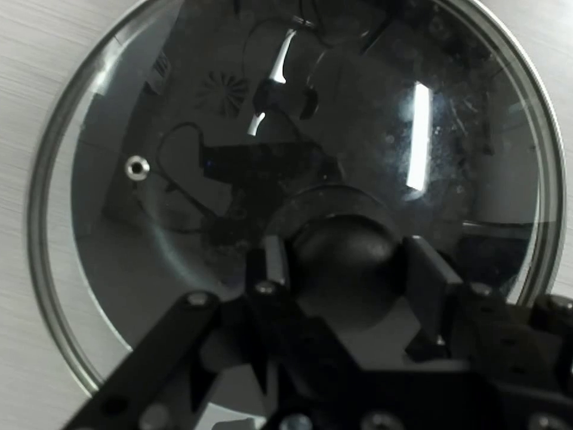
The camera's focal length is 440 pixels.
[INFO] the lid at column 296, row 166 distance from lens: 8.2 in
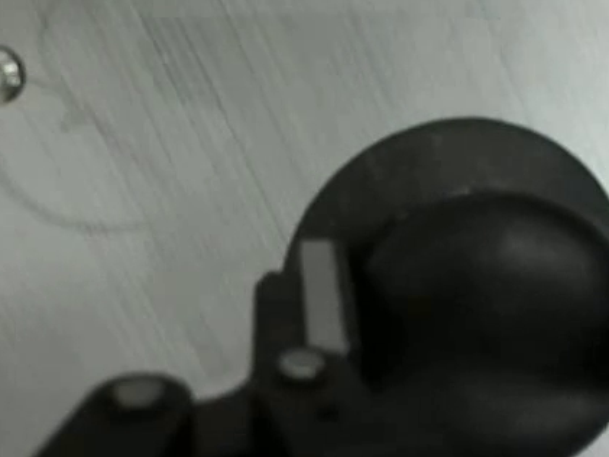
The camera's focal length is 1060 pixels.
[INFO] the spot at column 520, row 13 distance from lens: 12.1 in
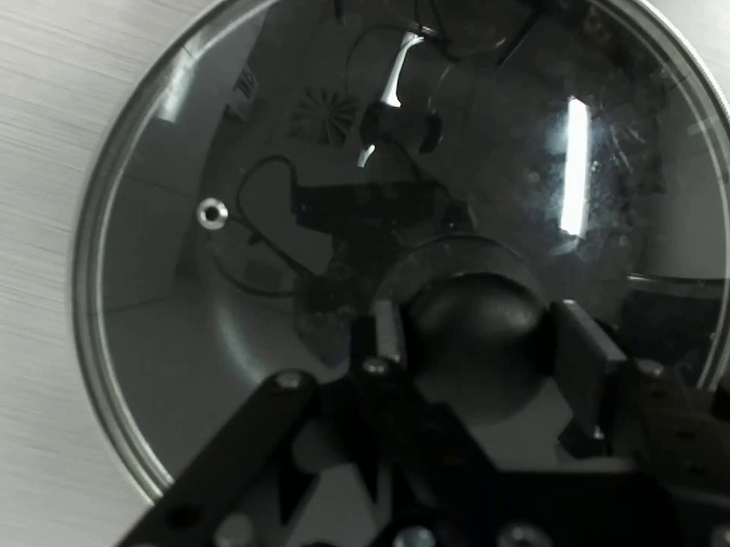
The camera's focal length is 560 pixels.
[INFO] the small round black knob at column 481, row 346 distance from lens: 6.1 in
